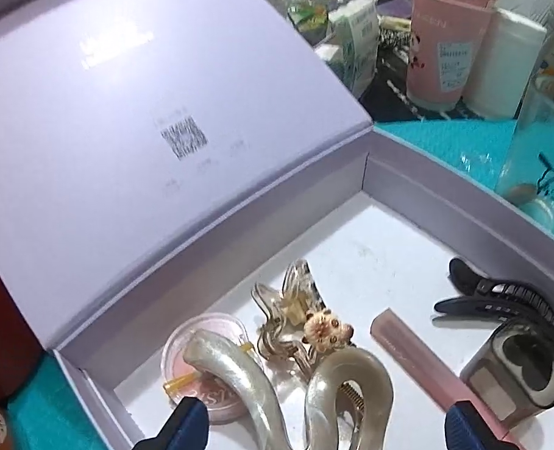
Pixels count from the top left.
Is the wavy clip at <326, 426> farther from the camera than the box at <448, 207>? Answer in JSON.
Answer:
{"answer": false}
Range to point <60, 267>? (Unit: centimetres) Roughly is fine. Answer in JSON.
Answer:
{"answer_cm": 15}
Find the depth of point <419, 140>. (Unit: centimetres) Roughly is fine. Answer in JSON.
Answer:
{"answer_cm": 31}
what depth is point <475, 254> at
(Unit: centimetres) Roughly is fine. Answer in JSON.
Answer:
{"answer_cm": 21}
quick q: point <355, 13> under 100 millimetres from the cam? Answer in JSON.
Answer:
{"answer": false}
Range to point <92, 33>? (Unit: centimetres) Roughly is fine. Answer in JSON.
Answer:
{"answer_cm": 19}
